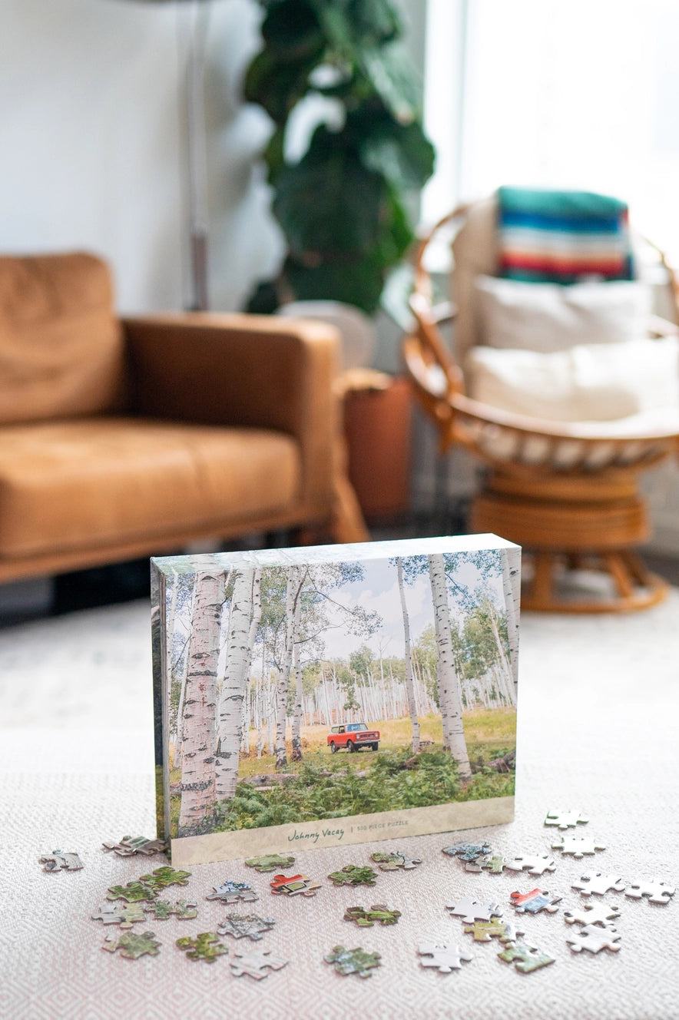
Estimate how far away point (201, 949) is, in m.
0.965
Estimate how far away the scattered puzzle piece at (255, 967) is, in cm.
94.7
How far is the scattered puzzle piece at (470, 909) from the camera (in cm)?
102.5
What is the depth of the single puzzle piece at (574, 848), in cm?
114.6
